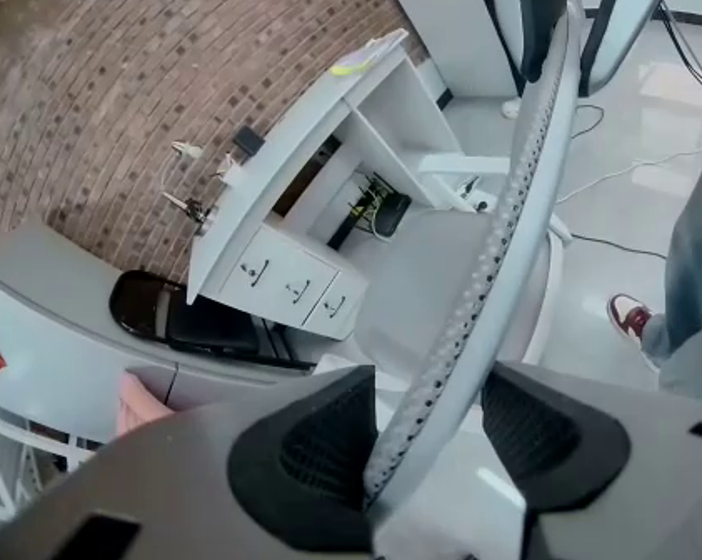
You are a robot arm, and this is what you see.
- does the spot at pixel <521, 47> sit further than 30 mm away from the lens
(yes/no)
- Yes.
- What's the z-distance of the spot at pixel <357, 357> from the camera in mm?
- Close to 1212 mm.
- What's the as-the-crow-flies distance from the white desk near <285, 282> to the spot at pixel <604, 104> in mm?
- They're about 1672 mm apart.
